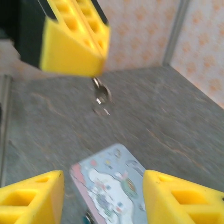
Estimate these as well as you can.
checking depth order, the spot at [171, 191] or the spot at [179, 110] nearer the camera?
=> the spot at [171, 191]
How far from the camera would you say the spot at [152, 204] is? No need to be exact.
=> 8 cm
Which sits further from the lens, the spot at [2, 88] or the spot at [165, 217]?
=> the spot at [2, 88]
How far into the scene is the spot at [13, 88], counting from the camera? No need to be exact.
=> 64 cm
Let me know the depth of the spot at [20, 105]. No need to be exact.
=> 58 cm
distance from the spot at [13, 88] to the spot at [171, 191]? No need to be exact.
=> 70 cm
